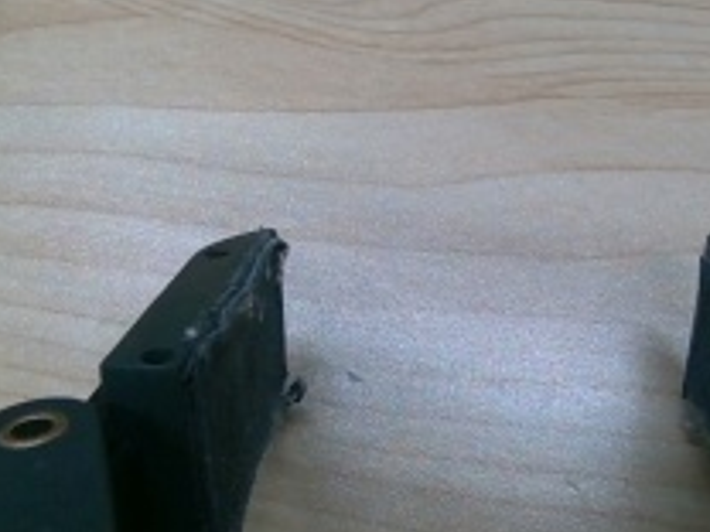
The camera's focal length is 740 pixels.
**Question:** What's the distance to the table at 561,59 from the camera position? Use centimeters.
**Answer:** 13.3 centimeters.

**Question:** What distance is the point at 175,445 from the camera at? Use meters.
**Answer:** 0.069 meters.

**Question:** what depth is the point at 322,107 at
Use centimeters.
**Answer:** 13.2 centimeters.

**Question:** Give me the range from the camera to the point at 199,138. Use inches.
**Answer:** 5.1 inches.

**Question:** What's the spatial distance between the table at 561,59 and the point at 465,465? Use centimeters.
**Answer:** 7.7 centimeters.

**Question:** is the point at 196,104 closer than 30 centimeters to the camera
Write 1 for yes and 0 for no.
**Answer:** 1

